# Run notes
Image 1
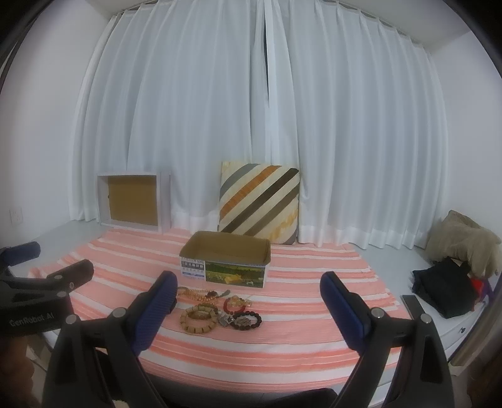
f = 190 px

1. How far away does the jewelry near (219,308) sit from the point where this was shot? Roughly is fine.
roughly 0.47m
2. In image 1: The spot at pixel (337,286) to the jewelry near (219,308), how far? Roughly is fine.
roughly 0.45m
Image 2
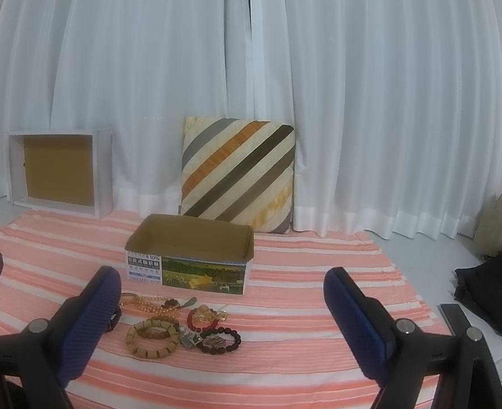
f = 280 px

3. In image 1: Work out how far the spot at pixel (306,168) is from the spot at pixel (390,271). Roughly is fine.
roughly 0.64m
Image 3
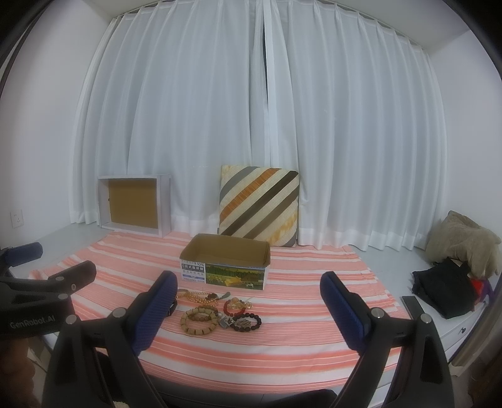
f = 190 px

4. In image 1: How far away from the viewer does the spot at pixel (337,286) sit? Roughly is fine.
roughly 0.09m
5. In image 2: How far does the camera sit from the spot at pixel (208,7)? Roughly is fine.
roughly 0.77m
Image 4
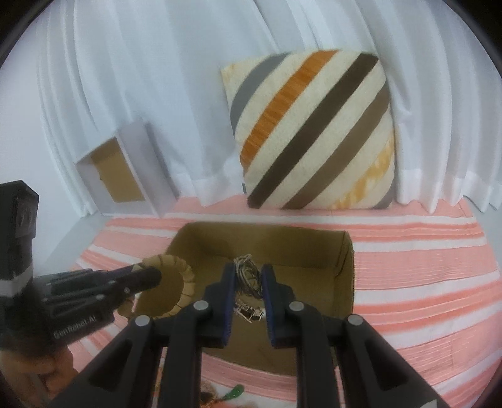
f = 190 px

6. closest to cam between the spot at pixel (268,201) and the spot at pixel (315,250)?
the spot at pixel (315,250)
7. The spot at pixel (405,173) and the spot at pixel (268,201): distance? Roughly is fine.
roughly 0.36m
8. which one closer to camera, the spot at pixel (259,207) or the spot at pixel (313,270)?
the spot at pixel (313,270)
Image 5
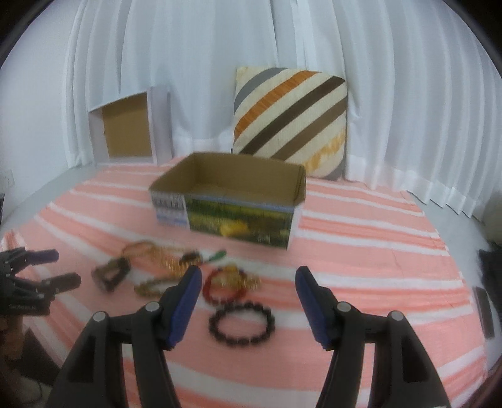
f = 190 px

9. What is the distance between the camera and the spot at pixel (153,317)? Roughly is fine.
roughly 0.07m
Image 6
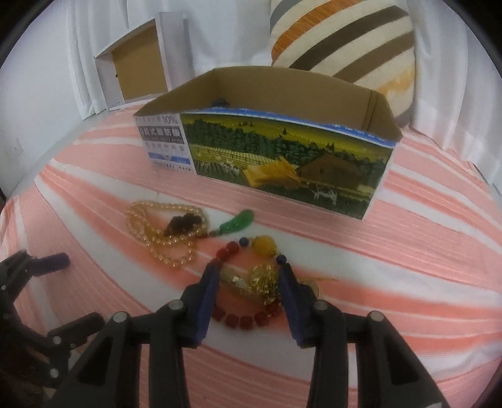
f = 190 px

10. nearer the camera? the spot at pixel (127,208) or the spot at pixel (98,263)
the spot at pixel (98,263)
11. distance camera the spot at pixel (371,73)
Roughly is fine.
roughly 0.27m
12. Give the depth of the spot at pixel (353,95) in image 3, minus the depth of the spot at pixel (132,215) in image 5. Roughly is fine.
0.35m
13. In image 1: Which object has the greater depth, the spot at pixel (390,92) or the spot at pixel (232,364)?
the spot at pixel (390,92)
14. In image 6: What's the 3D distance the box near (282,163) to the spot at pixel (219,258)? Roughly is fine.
roughly 0.09m
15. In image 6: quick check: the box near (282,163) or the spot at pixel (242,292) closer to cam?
the spot at pixel (242,292)
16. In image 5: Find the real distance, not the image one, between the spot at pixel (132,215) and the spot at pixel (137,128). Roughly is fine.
roughly 0.54m
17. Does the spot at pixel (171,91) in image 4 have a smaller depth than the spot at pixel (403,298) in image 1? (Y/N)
Y
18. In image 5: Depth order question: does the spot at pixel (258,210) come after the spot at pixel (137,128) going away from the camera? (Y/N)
N
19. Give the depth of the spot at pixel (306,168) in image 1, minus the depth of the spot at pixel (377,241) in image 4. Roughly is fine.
0.55m
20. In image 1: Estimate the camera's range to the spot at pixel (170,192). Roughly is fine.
roughly 0.95m
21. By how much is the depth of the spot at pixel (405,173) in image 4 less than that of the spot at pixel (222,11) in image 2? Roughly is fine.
0.45m
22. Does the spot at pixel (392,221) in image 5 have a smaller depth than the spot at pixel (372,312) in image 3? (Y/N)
N
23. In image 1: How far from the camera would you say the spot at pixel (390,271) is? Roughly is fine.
roughly 0.68m
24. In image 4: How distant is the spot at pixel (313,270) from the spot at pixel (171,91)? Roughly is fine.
roughly 0.52m
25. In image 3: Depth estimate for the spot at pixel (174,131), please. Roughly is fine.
roughly 0.87m
